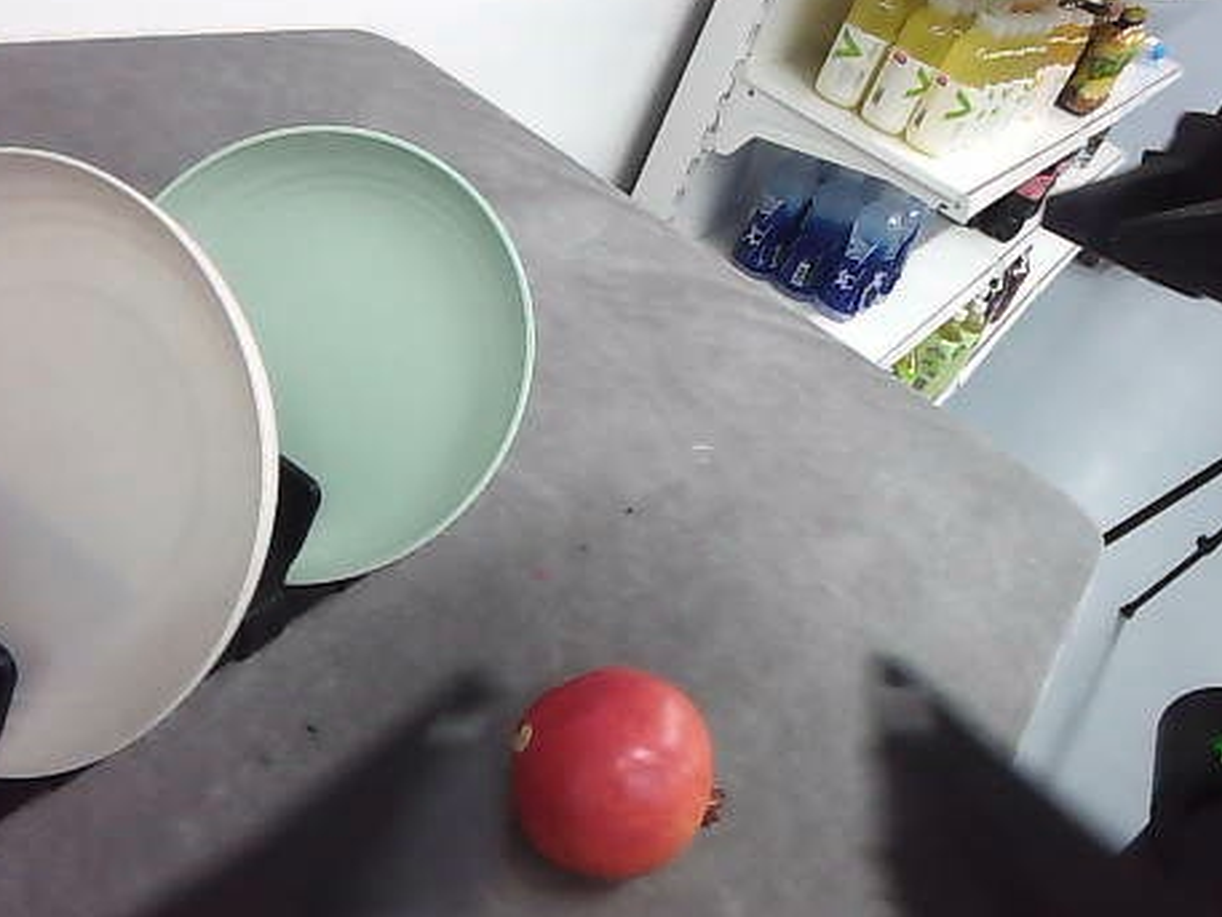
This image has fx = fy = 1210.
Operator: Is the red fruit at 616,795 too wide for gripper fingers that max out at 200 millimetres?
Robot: no
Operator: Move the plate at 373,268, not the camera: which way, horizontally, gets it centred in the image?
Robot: right
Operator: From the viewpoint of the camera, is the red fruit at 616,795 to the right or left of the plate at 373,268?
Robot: right
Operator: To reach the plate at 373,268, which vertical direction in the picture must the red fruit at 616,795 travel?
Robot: up
